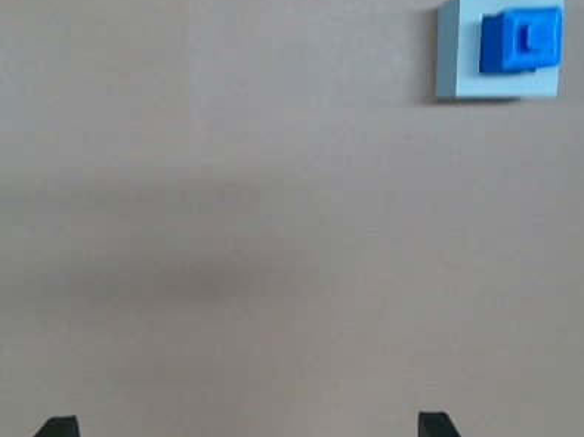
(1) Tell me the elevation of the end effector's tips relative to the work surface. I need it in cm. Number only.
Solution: 45.6
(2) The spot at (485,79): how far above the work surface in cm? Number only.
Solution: 7.7
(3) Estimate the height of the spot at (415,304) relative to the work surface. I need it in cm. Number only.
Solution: 0.0
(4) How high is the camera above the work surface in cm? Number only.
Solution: 59.9
